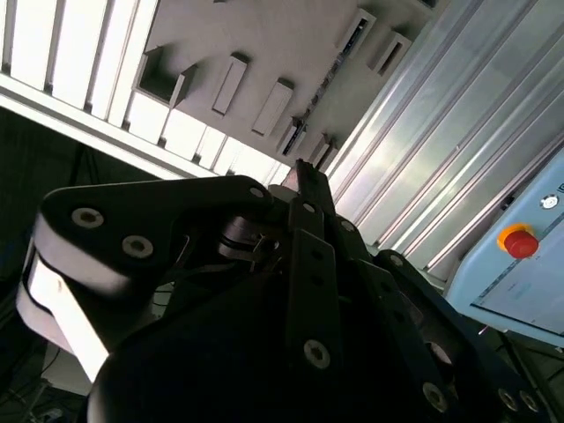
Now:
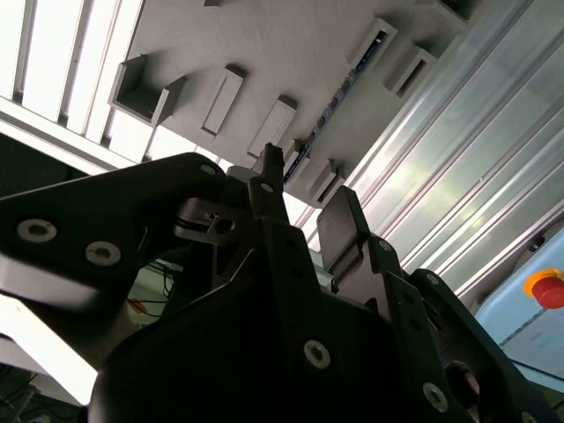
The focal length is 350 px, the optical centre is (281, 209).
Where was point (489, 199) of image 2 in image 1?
[462, 168]
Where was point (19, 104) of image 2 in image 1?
[50, 94]
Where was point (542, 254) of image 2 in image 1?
[512, 210]
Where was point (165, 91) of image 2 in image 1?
[181, 76]
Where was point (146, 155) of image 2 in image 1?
[162, 137]
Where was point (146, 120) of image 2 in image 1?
[166, 103]
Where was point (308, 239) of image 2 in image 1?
hidden
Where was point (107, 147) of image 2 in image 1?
[127, 130]
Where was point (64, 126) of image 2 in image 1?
[89, 113]
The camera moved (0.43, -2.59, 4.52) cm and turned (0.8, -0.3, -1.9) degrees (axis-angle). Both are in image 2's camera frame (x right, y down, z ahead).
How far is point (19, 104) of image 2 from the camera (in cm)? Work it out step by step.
Match in image 1: (50, 94)
Lens distortion: small
Without the rotation = (50, 94) rotated by (-0.8, 0.3, 1.9) degrees = (57, 92)
Shift in x = 57 - 19 = 38 px
Pixels from centre = 57 - 281 = -224 px
Depth = (focal length · move right - pixels from centre · move ahead) / shift = (350 · 0.43 - (-224) · 4.52) / 38 = (150.5 - (-1012.48)) / 38 = 1162.98 / 38 = 30.6 cm
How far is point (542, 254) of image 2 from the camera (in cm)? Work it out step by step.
Match in image 1: (512, 210)
Lens distortion: small
Without the rotation = (512, 210) rotated by (-0.8, 0.3, 1.9) degrees = (514, 223)
Shift in y = 223 - 254 = -31 px
Pixels from centre = 223 - 209 = 14 px
Depth = (focal length · move down - pixels from centre · move ahead) / shift = (350 · (-2.59) - 14 · 4.52) / (-31) = (-906.5 - 63.28) / (-31) = -969.78 / (-31) = 31.3 cm
